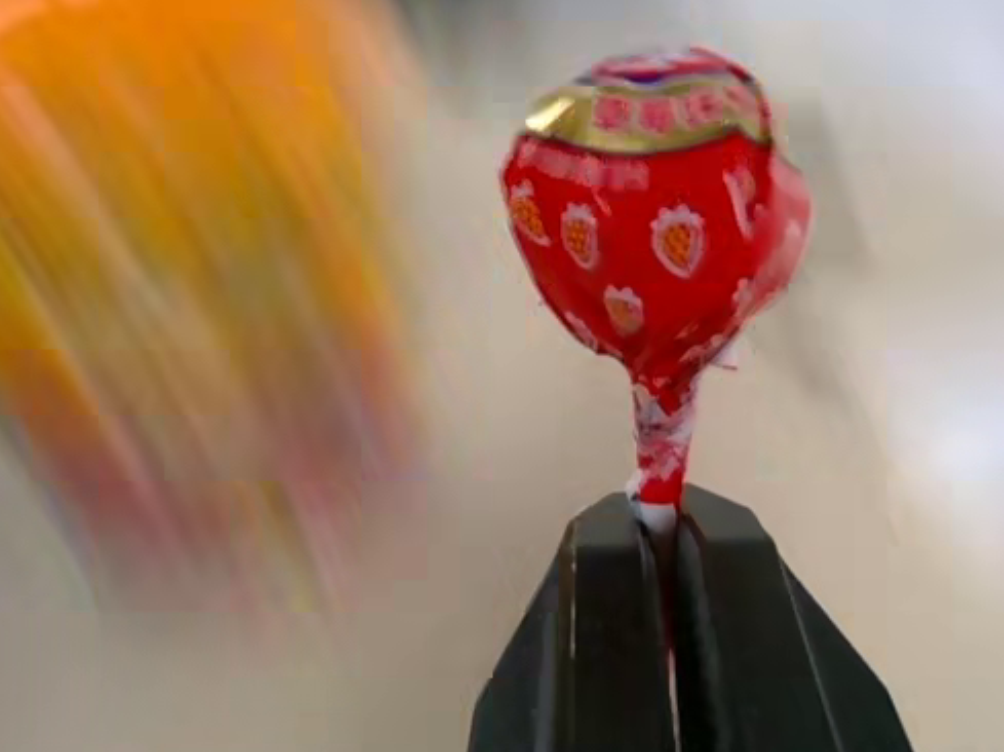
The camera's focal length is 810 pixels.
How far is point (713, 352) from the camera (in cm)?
8.2
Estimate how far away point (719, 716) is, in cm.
6.4
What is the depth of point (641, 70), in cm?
8.2
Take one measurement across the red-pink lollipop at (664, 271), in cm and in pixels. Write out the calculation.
Real size ≈ 2.8 cm
Endpoints: (562, 322), (809, 201)
Size in pixels = √((809 − 562)² + (322 − 201)²) = 275 px
